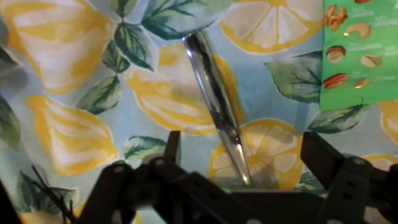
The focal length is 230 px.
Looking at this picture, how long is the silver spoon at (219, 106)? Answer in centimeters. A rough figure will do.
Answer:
It comes to about 13 centimetres.
